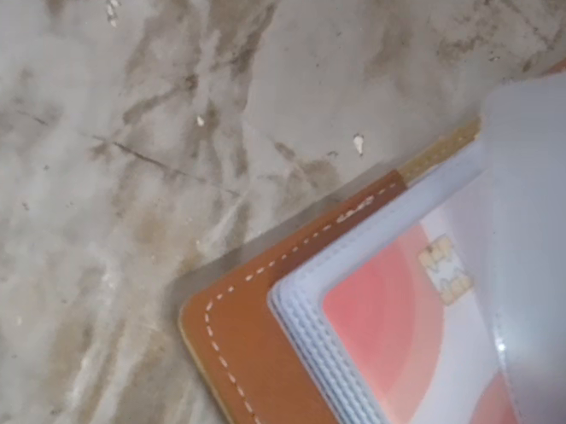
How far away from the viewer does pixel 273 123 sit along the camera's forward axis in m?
0.13

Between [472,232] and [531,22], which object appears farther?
[531,22]

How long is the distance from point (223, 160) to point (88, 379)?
0.05 metres

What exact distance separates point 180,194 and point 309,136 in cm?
3.2

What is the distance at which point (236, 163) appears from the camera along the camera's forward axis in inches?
4.78

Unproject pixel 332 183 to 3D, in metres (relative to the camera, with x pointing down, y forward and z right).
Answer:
(-0.005, 0.129, 0.010)

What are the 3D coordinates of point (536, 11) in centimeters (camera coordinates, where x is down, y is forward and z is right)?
(-4.7, 17.0, 6.5)

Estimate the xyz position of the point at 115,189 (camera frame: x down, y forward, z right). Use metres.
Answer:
(-0.004, 0.109, -0.033)

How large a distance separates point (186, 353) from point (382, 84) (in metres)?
0.08

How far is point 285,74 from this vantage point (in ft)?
0.44

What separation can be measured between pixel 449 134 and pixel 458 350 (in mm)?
52

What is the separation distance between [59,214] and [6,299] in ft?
0.06

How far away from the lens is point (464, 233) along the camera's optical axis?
0.12 meters

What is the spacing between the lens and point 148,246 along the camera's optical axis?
0.11 m

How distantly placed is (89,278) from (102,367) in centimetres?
1.5

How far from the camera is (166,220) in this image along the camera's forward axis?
0.366 feet

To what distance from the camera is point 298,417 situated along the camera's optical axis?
10.3cm

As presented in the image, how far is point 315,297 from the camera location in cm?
10.6

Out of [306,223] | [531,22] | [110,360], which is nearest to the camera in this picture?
[110,360]

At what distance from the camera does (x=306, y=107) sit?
133 mm

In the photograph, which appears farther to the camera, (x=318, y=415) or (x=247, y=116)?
(x=247, y=116)

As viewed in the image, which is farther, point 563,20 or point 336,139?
point 563,20

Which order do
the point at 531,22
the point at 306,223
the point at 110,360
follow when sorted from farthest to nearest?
the point at 531,22 → the point at 306,223 → the point at 110,360
